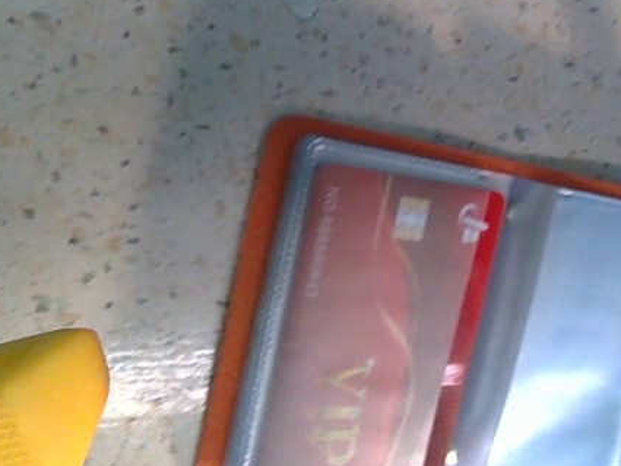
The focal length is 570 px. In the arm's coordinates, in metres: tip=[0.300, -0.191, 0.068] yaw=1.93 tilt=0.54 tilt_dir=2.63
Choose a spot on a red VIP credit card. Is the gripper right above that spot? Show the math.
Red VIP credit card: at (395, 259)
Going straight down, the gripper lands at: (303, 274)
Error right in the image ≈ 0.023 m
Error up in the image ≈ 0.001 m
Image right, in the arm's axes = (cos(yaw), sin(yaw)) = (cos(1.93), sin(1.93)) = (-0.352, 0.936)
Image up, in the arm's axes = (-sin(yaw), cos(yaw)) = (-0.936, -0.352)
Move = error right × image right + error up × image up = 0.023 × (-0.352, 0.936) + 0.001 × (-0.936, -0.352) = (-0.009, 0.021) m
Goal = tip + move = (0.300, -0.191) + (-0.009, 0.021) = (0.291, -0.170) m
Length of the move = √((-0.009)² + 0.021²) = 0.023 m
Lined up (within 0.02 m)? 0.023 ≥ 0.02, so no
